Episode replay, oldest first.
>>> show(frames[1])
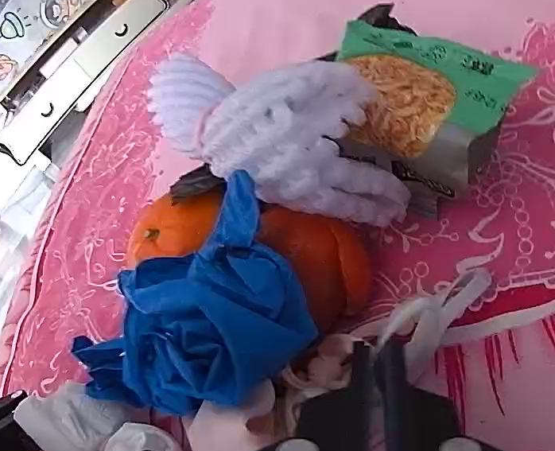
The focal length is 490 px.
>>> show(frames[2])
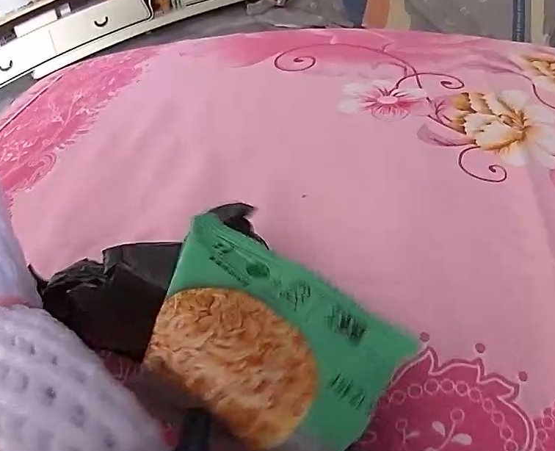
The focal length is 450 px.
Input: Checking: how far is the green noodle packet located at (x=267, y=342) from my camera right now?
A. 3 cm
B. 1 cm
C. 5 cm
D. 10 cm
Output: D
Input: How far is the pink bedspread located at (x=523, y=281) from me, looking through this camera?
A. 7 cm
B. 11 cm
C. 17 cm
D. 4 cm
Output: C
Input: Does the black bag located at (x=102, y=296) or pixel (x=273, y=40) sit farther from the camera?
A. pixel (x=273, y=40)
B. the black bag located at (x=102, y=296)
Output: A
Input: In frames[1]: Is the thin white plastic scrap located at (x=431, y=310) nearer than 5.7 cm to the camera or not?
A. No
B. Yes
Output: A
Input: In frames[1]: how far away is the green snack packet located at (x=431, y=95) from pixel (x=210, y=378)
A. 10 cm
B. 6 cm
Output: A
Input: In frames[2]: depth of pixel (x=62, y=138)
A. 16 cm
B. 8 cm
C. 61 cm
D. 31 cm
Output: D
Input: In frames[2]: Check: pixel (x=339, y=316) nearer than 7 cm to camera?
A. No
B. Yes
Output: A
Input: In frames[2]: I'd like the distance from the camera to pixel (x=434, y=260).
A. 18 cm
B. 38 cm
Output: A
